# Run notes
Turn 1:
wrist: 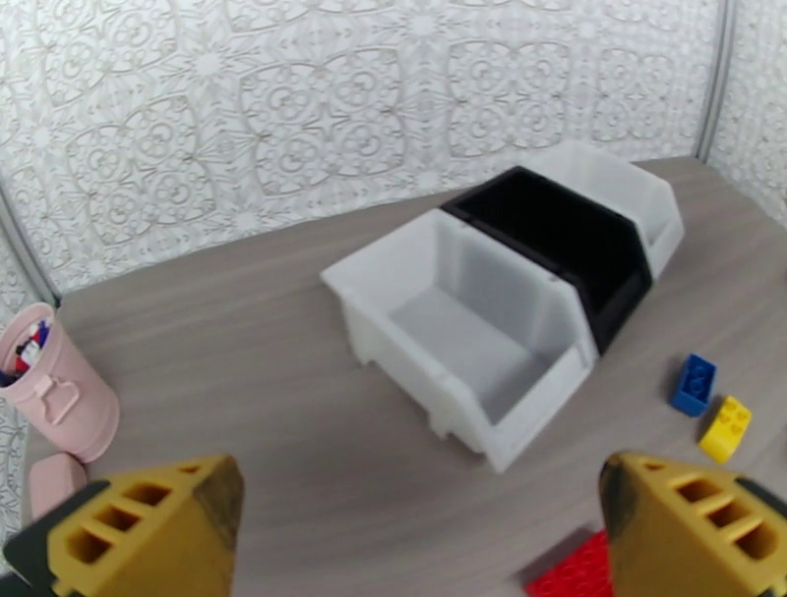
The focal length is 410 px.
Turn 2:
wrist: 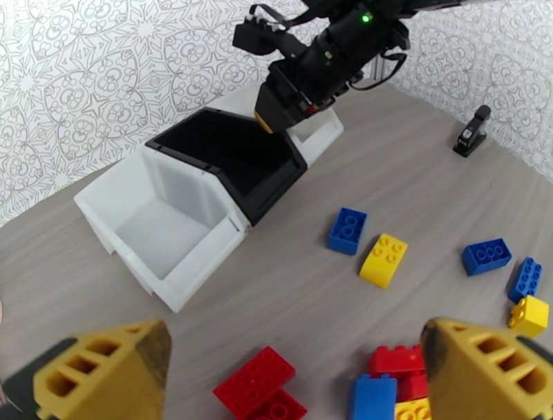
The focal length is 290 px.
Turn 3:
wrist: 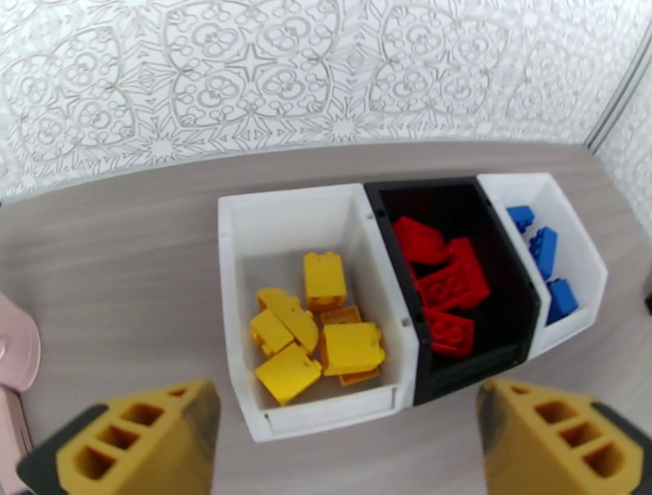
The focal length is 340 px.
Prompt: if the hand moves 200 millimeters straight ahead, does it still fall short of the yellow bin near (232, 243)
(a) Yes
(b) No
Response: b

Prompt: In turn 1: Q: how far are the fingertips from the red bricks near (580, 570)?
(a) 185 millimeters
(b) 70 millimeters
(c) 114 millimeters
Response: a

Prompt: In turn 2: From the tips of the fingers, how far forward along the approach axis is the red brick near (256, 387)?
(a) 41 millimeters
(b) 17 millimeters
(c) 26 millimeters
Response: a

